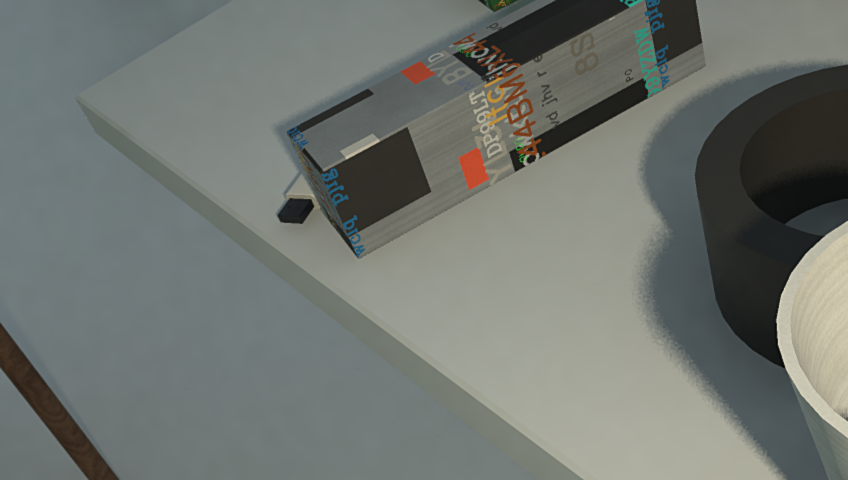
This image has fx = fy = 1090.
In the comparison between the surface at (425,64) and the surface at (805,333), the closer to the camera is the surface at (805,333).
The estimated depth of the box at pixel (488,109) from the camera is 0.443 metres.
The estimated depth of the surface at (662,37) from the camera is 0.464 metres.
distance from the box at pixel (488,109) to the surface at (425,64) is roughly 0.038 metres
